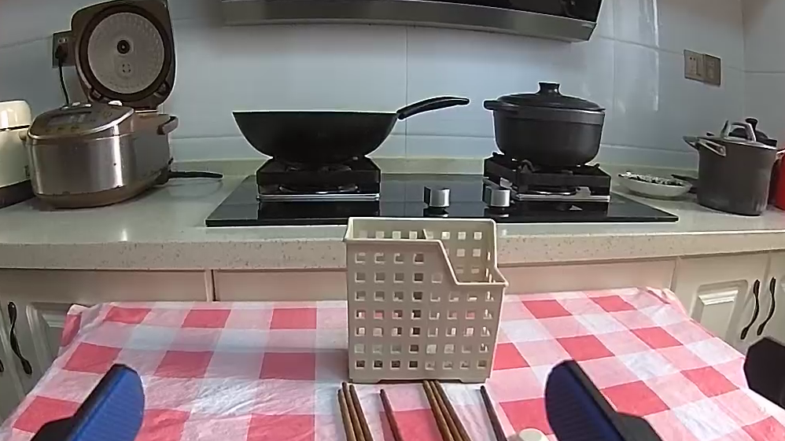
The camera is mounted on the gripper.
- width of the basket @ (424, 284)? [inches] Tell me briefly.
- In reality, the basket @ (424, 284) is 6 inches wide.
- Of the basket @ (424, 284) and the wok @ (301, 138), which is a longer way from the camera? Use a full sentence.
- Ranking the basket @ (424, 284) and the wok @ (301, 138) by depth, the farther comes out as the wok.
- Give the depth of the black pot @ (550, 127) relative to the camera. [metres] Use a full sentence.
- From the lens, the black pot @ (550, 127) is about 0.83 metres away.
